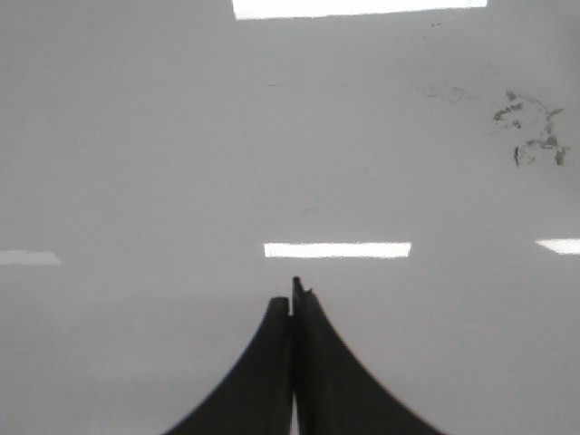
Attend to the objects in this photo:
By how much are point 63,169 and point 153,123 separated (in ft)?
0.250

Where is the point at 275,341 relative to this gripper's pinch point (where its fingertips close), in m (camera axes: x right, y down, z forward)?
(-0.005, -0.006, -0.028)

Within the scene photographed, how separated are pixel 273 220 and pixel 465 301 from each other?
0.489 ft

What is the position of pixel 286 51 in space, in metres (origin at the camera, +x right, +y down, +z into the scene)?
(0.000, -0.122, 0.349)

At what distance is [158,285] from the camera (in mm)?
328

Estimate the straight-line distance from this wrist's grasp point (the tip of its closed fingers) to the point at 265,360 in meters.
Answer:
0.036

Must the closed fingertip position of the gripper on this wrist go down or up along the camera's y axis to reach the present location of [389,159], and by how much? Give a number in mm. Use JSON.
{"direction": "up", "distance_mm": 67}

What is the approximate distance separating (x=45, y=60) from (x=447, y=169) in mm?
322

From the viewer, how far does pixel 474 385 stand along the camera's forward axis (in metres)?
0.312

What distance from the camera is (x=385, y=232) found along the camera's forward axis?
0.328m

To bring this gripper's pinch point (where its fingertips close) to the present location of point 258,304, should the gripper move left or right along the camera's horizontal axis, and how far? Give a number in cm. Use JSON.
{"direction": "left", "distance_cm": 2.4}

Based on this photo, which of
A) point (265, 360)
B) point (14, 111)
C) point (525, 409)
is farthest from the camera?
point (14, 111)

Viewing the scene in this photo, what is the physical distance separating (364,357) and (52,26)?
35.1cm

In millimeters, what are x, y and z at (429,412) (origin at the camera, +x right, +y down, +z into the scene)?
(98, 142, 312)

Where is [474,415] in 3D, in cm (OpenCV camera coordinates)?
(12.8, 14.3, 30.9)

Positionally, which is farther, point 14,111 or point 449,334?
point 14,111

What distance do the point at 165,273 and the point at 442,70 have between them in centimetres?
25.8

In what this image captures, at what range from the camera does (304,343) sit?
0.089m

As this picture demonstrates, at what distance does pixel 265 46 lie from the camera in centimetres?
35.0

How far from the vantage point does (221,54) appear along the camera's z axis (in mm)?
350

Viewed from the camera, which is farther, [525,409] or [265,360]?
[525,409]

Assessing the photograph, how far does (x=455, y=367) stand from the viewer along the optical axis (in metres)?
0.314

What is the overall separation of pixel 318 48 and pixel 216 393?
0.318m

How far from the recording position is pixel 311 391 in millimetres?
72

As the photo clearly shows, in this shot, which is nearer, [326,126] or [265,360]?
[265,360]

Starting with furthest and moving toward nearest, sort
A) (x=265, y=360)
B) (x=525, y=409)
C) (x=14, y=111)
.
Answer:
(x=14, y=111), (x=525, y=409), (x=265, y=360)

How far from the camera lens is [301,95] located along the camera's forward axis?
0.344 m
